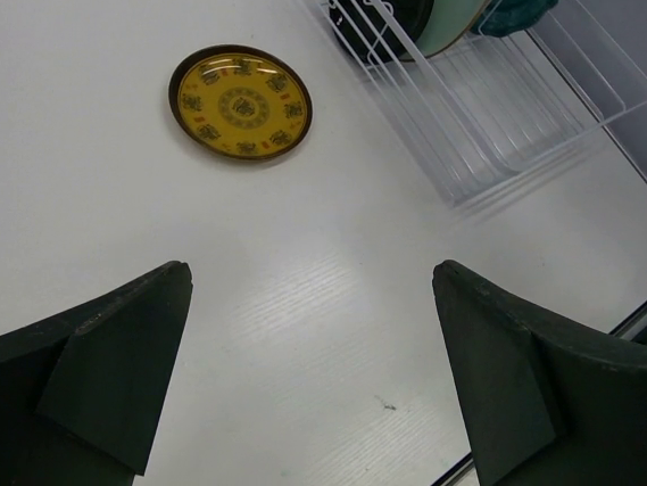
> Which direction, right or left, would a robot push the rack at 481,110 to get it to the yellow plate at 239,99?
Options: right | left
left
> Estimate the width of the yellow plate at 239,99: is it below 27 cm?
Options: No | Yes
Yes
